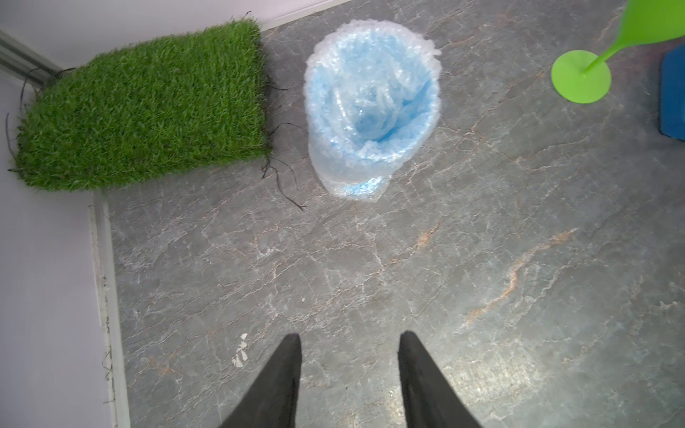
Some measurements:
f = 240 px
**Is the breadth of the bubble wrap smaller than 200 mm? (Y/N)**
Y

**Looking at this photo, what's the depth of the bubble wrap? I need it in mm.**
Around 185 mm.

